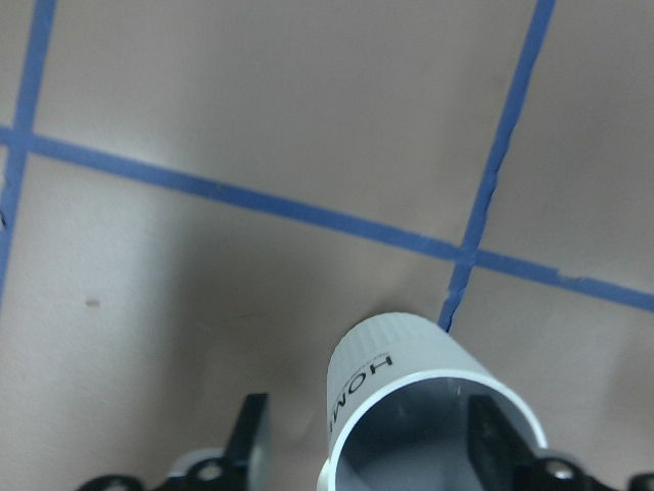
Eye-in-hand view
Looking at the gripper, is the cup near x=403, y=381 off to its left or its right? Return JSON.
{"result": "right"}
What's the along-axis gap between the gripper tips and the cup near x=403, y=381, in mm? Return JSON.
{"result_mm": 14}
